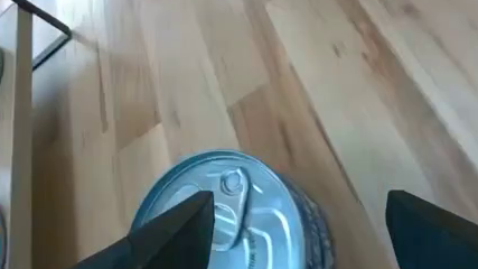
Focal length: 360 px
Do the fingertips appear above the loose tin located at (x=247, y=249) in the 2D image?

Yes

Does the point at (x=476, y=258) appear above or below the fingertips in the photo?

Below

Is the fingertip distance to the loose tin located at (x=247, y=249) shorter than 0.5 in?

No

